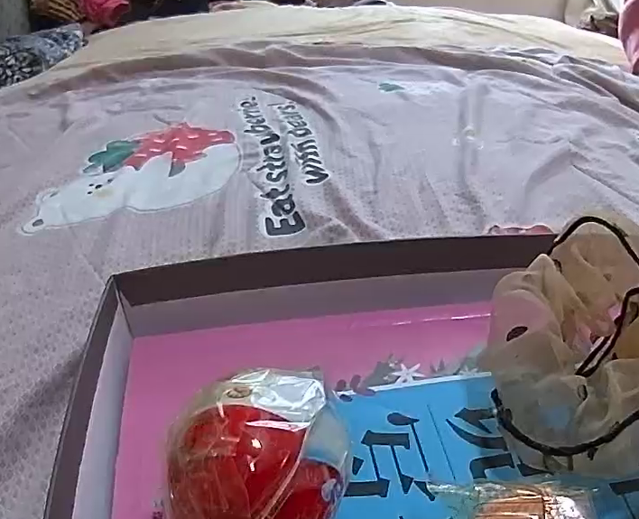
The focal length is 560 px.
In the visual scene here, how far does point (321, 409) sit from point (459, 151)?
31.7 cm

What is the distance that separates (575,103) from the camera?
52.9 cm

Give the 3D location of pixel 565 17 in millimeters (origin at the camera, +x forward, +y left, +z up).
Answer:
(2522, -1232, 1336)

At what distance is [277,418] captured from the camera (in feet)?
0.444

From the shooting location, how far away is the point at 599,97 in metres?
0.555

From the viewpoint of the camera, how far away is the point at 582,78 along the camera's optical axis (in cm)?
63.7

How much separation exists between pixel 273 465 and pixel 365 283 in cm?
13.3

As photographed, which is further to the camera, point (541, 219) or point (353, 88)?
point (353, 88)

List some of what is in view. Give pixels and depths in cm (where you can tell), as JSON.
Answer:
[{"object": "beige mesh bag", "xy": [595, 350]}, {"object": "red wrapped snack ball", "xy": [256, 468], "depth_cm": 12.6}, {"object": "shallow pink-lined box", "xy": [107, 368], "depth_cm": 20.2}]

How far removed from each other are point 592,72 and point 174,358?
2.132 feet

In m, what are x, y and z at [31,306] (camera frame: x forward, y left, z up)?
(0.261, 0.148, -0.017)

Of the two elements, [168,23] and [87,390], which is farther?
[168,23]

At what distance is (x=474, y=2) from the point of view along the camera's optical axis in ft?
8.195

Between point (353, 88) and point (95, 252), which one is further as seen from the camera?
point (353, 88)

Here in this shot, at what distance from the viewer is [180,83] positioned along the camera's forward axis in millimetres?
610

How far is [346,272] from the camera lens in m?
0.250

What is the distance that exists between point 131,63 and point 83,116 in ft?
0.634

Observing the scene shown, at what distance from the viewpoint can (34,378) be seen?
215 mm
